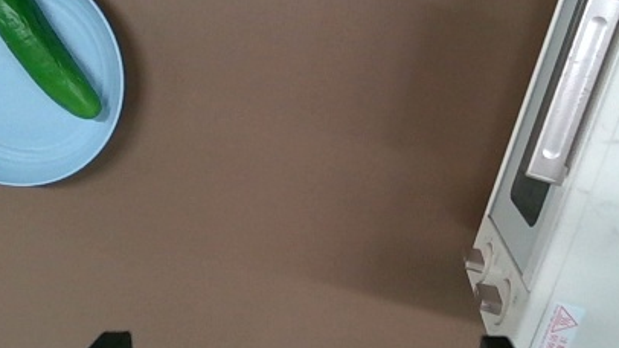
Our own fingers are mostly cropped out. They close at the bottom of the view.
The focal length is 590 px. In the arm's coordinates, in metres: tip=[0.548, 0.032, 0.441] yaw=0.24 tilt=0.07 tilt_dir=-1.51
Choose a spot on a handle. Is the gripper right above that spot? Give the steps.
Handle: at (607, 6)
Spot straight below the gripper: (352, 97)
Offset right in the picture ≈ 0.172 m
Offset up in the picture ≈ 0.084 m
Picture right, in the arm's axes = (cos(yaw), sin(yaw)) = (cos(0.24), sin(0.24)) = (0.971, 0.238)
Picture up, in the arm's axes = (-sin(yaw), cos(yaw)) = (-0.238, 0.971)
Move = offset right · picture right + offset up · picture up = 0.172 · (0.971, 0.238) + 0.084 · (-0.238, 0.971) = (0.147, 0.122) m
Target = tip + move = (0.548, 0.032) + (0.147, 0.122) = (0.695, 0.154) m
Distance to move = √(0.147² + 0.122²) = 0.191 m
Lined up (within 0.02 m)? 0.191 ≥ 0.02, so no
